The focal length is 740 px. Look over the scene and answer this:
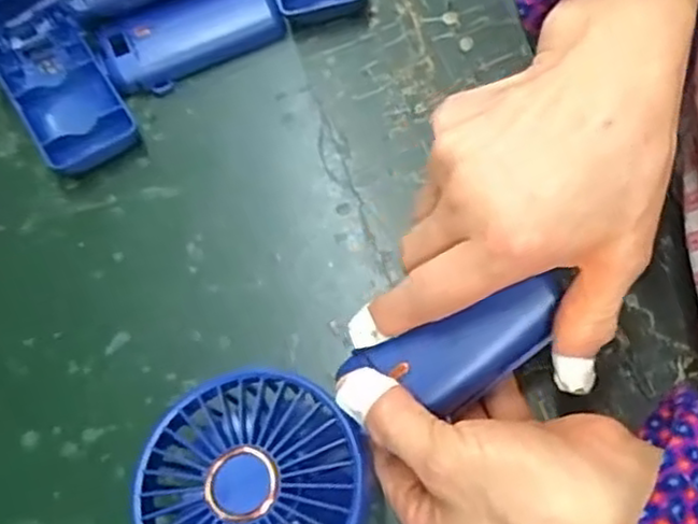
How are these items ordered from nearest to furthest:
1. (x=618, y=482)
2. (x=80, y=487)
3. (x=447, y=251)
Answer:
(x=618, y=482) < (x=447, y=251) < (x=80, y=487)

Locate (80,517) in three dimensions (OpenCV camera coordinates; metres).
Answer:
(-0.113, 0.109, 0.331)

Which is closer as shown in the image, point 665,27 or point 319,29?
point 665,27

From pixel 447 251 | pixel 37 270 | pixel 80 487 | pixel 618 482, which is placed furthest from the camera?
pixel 37 270

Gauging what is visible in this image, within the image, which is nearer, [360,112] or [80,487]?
[80,487]

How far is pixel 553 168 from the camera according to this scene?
0.236m

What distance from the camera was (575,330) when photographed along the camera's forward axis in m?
0.256

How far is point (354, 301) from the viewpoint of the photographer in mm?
348

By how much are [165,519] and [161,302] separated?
0.112 m

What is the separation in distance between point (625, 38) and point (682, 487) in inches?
5.84

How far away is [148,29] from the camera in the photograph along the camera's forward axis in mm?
406

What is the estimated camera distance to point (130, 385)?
0.349 metres

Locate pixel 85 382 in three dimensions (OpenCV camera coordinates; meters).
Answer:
(-0.116, 0.055, 0.352)

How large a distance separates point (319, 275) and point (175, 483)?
115 millimetres

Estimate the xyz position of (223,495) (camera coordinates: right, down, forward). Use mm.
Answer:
(-45, 86, 276)

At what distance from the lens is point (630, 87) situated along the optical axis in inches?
9.29

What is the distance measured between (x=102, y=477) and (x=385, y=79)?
23.2 centimetres

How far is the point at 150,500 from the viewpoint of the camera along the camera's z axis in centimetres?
28.7

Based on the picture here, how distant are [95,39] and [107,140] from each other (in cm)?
5.9

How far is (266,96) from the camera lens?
1.312ft

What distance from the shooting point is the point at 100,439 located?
1.121ft

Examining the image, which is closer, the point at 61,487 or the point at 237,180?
the point at 61,487

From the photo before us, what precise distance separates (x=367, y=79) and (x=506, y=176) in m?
0.169
